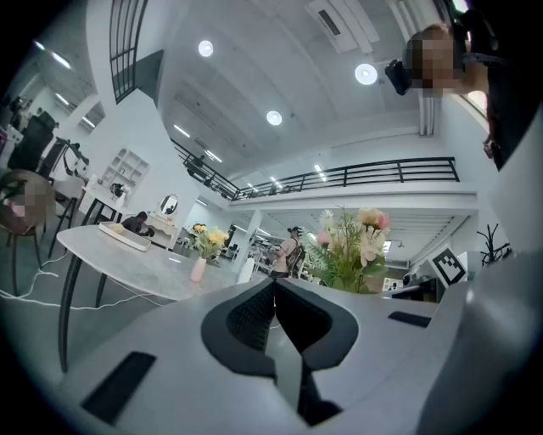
The vase at pixel (198, 270) and pixel (281, 106) differ in depth, and the closer of them is the vase at pixel (198, 270).
Pixel (235, 154) and pixel (222, 130) differ in depth, and the closer of them is pixel (222, 130).
Pixel (285, 206) and pixel (315, 144) differ in depth, and the closer of them is pixel (285, 206).
The distance between the camera and pixel (314, 111) comes out to 338cm.
The Euclidean distance from pixel (315, 144) to pixel (235, 154) measures 418cm.
Measured from the camera, pixel (244, 245) is 354cm away.
The vector from pixel (285, 206) to the vase at pixel (198, 270) has a length of 287cm.
